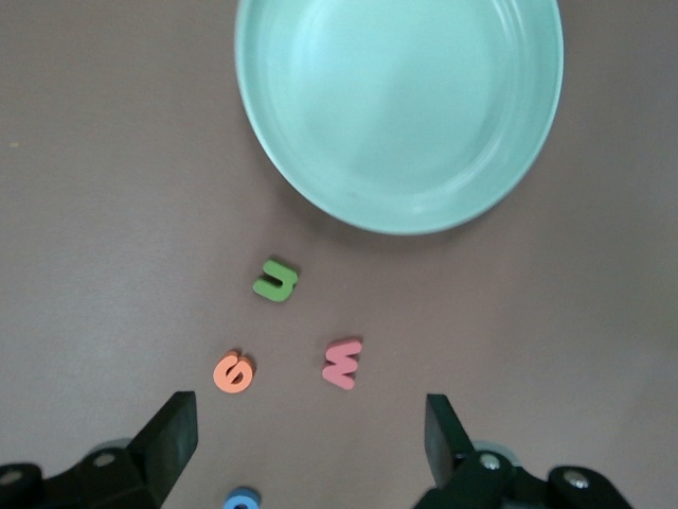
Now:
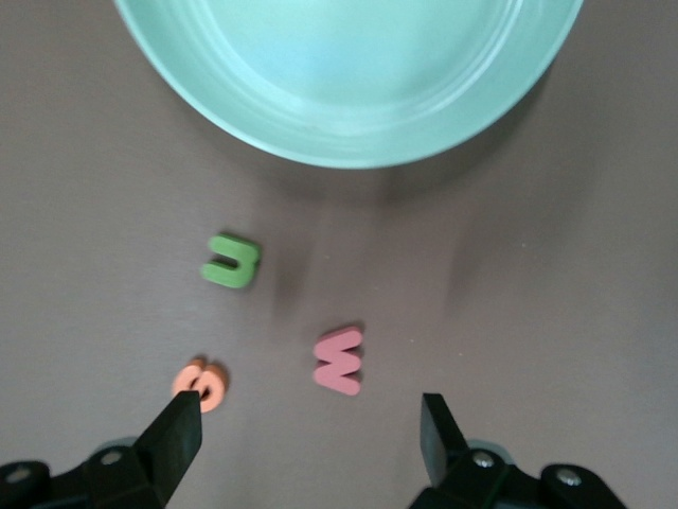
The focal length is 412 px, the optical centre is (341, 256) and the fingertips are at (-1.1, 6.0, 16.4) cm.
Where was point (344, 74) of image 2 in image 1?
[379, 160]
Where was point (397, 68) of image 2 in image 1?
[416, 160]
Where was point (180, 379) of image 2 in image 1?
[219, 365]
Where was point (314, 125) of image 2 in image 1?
[354, 193]
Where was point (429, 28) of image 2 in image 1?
[441, 136]
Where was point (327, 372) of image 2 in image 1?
[332, 370]
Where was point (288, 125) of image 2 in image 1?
[337, 191]
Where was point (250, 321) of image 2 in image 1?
[281, 327]
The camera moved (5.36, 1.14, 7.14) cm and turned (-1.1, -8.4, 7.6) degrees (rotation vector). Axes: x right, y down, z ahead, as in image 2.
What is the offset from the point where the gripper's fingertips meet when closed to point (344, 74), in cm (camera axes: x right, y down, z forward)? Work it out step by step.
Same point in image 1: (379, 160)
Lens distortion: small
With the camera's turn undone = (379, 160) rotated by (1.1, 8.4, -7.6) degrees = (427, 141)
Shift in x = 427 − 344 = 83 px
Pixels from centre = 427 − 341 = 86 px
Depth = (focal length × move right − pixels from centre × move ahead) ÷ shift = (412 × 5.36 − 86 × 7.14) ÷ 83 = (2208.32 − 614.04) ÷ 83 = 1594.28 ÷ 83 = 19.2 cm
Right of the camera = (x − centre x) × depth ÷ focal length = (344 − 341) × 19.2 ÷ 412 = 0.1 cm
Down from the camera = (y − centre y) × depth ÷ focal length = (74 − 256) × 19.2 ÷ 412 = -8.5 cm
From the fingertips = (right, down, depth) − fingertips = (0.1, -8.5, 19.2) − (-1.1, 6.0, 16.4) = (1.2, -14.5, 2.8) cm
Between the fingers? no
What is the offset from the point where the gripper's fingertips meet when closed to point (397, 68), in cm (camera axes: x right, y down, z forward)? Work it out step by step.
Same point in image 1: (416, 160)
Lens distortion: small
With the camera's turn undone = (416, 160) rotated by (1.1, 8.4, -7.6) degrees = (466, 134)
Shift in x = 466 − 397 = 69 px
Pixels from centre = 466 − 341 = 125 px
Depth = (focal length × move right − pixels from centre × move ahead) ÷ shift = (412 × 5.36 − 125 × 7.14) ÷ 69 = (2208.32 − 892.5) ÷ 69 = 1315.82 ÷ 69 = 19.1 cm
Right of the camera = (x − centre x) × depth ÷ focal length = (397 − 341) × 19.1 ÷ 412 = 2.6 cm
Down from the camera = (y − centre y) × depth ÷ focal length = (68 − 256) × 19.1 ÷ 412 = -8.7 cm
From the fingertips = (right, down, depth) − fingertips = (2.6, -8.7, 19.1) − (-1.1, 6.0, 16.4) = (3.7, -14.7, 2.7) cm
Between the fingers? no
